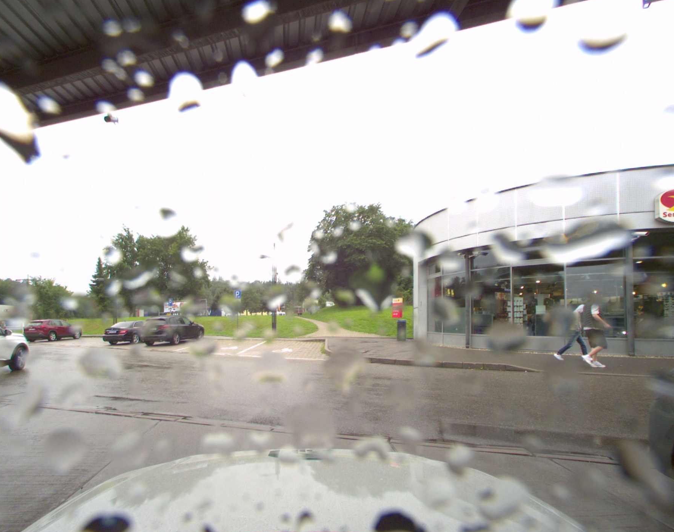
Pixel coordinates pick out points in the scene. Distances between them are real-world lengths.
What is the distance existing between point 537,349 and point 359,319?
1777 centimetres

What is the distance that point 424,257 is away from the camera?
1671 cm

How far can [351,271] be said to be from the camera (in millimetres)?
44912

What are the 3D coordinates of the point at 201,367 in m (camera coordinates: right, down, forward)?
(-4.01, 2.93, 10.21)

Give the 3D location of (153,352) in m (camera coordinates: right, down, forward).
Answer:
(-8.23, 3.76, 15.31)

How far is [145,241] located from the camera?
157ft

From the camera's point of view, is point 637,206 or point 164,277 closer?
point 637,206

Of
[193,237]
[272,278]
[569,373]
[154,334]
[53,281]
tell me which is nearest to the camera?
[569,373]

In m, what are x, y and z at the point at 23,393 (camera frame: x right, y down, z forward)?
(-6.45, 2.55, 6.62)

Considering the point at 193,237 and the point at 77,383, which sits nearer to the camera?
the point at 77,383

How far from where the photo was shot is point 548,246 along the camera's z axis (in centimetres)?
1423

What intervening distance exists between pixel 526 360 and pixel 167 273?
54414 mm

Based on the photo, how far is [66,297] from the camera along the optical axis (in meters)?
72.2

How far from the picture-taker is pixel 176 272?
52148 millimetres

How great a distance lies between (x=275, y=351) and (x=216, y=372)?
5.93 meters

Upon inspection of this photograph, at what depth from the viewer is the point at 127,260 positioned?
55777mm

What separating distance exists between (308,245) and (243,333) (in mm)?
24519

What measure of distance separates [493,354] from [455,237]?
4.95 m

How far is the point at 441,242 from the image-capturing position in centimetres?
1553

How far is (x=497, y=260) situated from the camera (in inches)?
666

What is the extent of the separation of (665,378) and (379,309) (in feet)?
113

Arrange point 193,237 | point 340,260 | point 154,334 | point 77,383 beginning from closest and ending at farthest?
point 77,383 < point 154,334 < point 340,260 < point 193,237

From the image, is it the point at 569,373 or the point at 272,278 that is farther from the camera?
the point at 272,278
